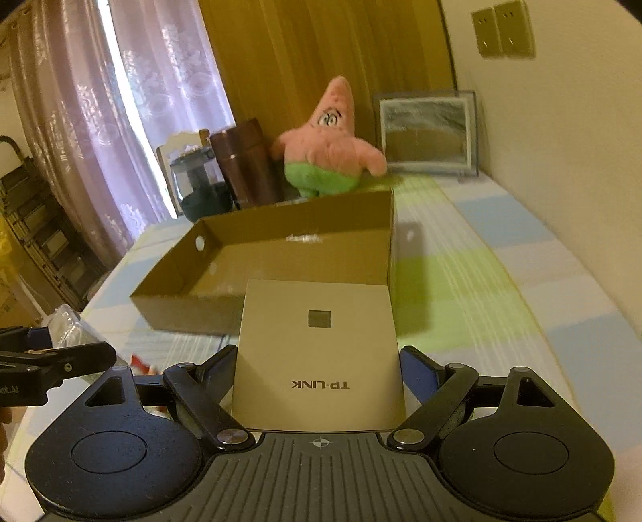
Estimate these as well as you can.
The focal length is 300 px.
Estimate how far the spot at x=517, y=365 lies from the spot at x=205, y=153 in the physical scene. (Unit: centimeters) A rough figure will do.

64

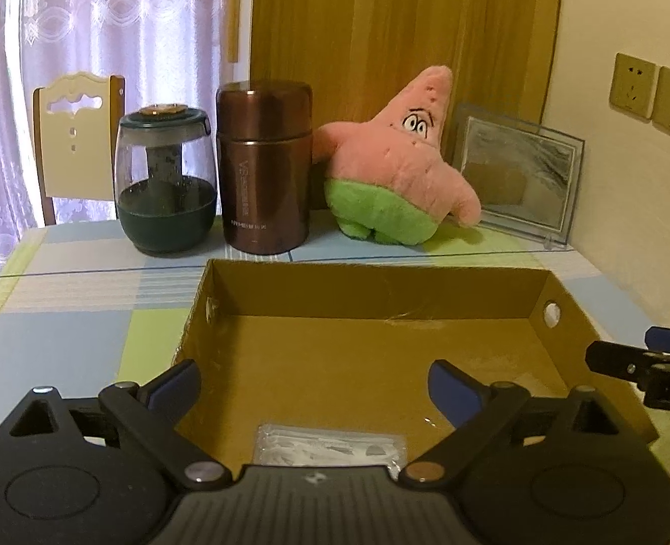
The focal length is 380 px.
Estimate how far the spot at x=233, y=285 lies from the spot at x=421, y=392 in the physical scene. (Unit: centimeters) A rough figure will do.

18

